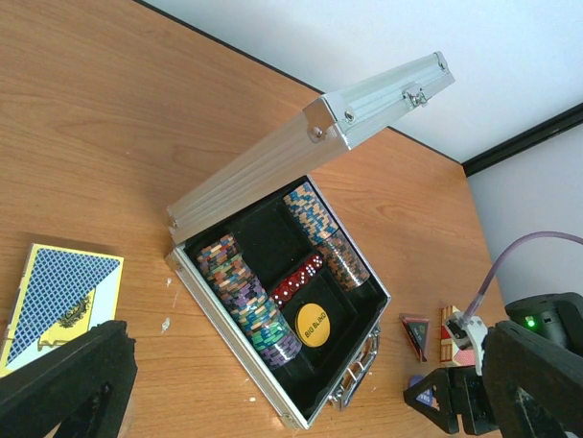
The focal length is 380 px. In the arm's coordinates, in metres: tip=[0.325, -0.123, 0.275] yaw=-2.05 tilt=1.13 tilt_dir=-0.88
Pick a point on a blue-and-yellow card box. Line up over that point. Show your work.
Blue-and-yellow card box: at (58, 304)
Where the gripper would land: (79, 404)
Offset right in the picture ~ -0.036 m
Offset up in the picture ~ 0.061 m
Picture right, in the arm's axes = (cos(yaw), sin(yaw)) = (cos(-2.05), sin(-2.05)) = (-0.461, -0.887)
Picture up, in the arm's axes = (-sin(yaw), cos(yaw)) = (0.887, -0.461)
Move = offset right * picture right + offset up * picture up = -0.036 * (-0.461, -0.887) + 0.061 * (0.887, -0.461) = (0.071, 0.004) m
Goal = tip + move = (0.325, -0.123) + (0.071, 0.004) = (0.396, -0.119) m
Length of the move = sqrt(0.071**2 + 0.004**2) = 0.071 m
Lined up before moving (within 0.02 m)? 0.071 >= 0.02, so no
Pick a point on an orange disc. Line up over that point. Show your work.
Orange disc: at (312, 326)
Where the gripper would land: (79, 404)
Offset right in the picture ~ 0.211 m
Offset up in the picture ~ 0.089 m
Picture right, in the arm's axes = (cos(yaw), sin(yaw)) = (cos(-2.05), sin(-2.05)) = (-0.461, -0.887)
Picture up, in the arm's axes = (-sin(yaw), cos(yaw)) = (0.887, -0.461)
Move = offset right * picture right + offset up * picture up = 0.211 * (-0.461, -0.887) + 0.089 * (0.887, -0.461) = (-0.018, -0.228) m
Goal = tip + move = (0.325, -0.123) + (-0.018, -0.228) = (0.307, -0.351) m
Length of the move = sqrt((-0.018)**2 + (-0.228)**2) = 0.229 m
Lined up before moving (within 0.02 m)? 0.229 >= 0.02, so no
